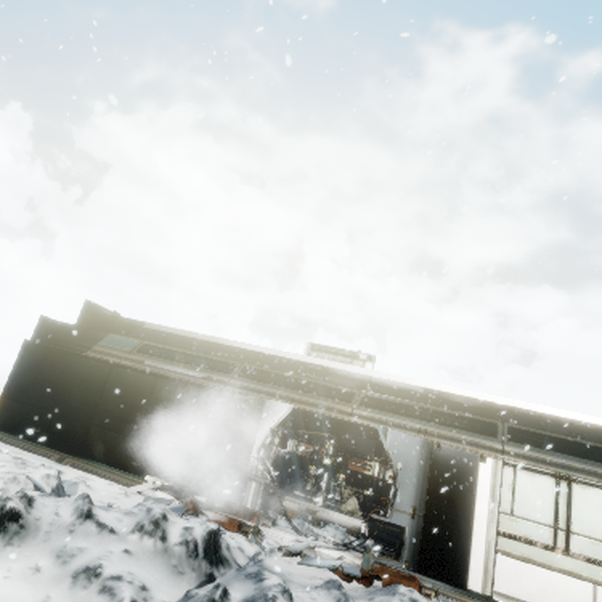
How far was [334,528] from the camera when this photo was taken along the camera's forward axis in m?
13.6

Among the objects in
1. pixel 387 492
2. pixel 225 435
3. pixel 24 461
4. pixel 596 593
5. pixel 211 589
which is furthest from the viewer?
pixel 387 492

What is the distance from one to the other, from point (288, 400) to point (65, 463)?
20.4 feet

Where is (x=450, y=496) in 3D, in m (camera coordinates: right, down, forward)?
(3.32, 4.36, 12.66)

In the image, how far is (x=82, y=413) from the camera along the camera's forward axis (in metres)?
15.4

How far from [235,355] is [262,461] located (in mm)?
4795

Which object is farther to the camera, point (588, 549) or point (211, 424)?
point (211, 424)

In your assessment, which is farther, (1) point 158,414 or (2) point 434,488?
(1) point 158,414

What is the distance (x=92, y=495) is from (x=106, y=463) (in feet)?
8.59

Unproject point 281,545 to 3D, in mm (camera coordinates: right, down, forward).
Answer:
(-493, 5328, 12272)

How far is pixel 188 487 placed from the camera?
13.6 meters

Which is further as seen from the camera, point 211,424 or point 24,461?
point 211,424

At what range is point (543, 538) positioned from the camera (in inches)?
469

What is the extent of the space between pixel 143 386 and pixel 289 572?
669 cm

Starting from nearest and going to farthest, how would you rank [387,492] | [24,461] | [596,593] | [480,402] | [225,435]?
[596,593]
[24,461]
[225,435]
[480,402]
[387,492]

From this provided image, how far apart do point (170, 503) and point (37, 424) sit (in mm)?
5702

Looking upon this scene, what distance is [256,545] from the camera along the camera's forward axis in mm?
11674

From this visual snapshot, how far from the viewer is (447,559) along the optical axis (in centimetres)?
1234

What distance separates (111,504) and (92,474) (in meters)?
2.75

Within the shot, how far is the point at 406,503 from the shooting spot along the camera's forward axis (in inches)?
490

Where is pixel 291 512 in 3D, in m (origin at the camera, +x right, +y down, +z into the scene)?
(-0.41, 6.91, 18.22)

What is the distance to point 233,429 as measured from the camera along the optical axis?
1435 centimetres

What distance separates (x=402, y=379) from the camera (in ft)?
54.4
